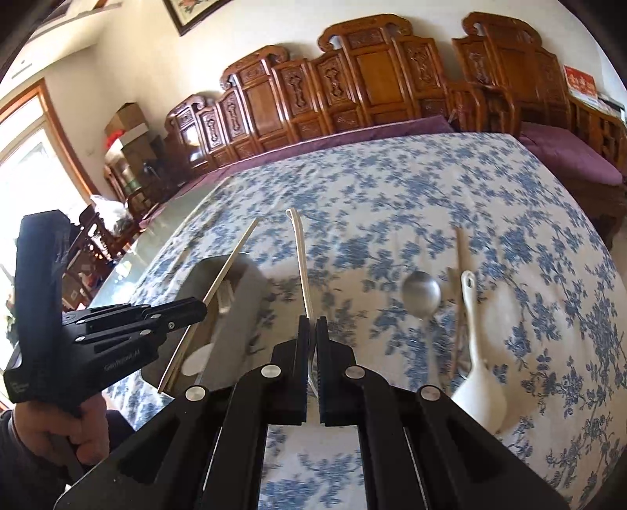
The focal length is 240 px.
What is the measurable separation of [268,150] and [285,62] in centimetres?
59.4

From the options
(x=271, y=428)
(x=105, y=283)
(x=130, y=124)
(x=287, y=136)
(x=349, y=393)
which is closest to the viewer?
(x=349, y=393)

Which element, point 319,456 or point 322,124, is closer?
point 319,456

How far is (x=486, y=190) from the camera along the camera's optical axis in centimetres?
32.1

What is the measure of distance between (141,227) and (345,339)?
185.6 cm

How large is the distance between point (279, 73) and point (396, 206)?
1.29 m

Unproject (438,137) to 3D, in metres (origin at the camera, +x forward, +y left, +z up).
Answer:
(0.519, -0.339, 0.341)

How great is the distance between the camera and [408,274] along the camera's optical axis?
27.1 centimetres

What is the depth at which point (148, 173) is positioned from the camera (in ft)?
5.07

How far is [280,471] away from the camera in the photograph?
159 millimetres

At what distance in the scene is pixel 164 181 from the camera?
1623 mm

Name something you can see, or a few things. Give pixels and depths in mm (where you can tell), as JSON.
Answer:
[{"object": "metal spoon", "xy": [421, 294], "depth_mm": 236}, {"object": "white-handled fork", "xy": [302, 259]}, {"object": "white ladle-type spoon", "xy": [480, 377], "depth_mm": 144}]

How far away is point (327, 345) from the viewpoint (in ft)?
0.32

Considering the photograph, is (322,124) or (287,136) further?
(287,136)

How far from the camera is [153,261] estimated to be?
57.1cm

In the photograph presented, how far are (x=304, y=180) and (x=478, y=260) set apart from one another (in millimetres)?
431

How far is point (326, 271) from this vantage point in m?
0.32

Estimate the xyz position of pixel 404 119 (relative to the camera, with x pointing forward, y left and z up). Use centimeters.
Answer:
(102.1, -47.9, 75.6)
